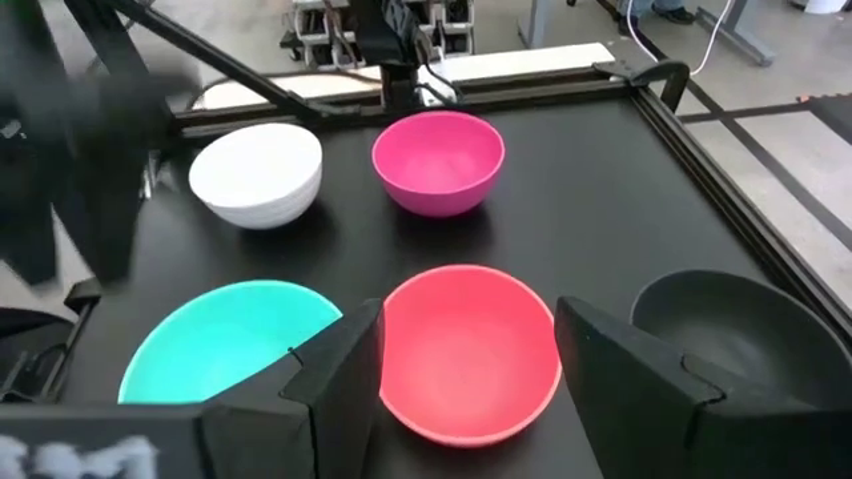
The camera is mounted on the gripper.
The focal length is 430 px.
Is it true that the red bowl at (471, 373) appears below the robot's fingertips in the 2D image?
yes

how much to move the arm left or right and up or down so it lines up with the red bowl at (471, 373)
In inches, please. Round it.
right 1 in and down 7 in

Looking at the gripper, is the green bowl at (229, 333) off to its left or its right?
left

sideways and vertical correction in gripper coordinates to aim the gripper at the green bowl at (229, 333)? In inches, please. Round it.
left 7 in and down 5 in

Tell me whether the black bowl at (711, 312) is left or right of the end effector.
right

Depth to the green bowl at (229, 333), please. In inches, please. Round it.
13 in

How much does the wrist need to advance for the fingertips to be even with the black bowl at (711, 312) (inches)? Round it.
9 in

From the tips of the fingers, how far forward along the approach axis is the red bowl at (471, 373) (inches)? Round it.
8 in

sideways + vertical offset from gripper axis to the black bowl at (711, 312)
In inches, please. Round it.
right 9 in and down 5 in

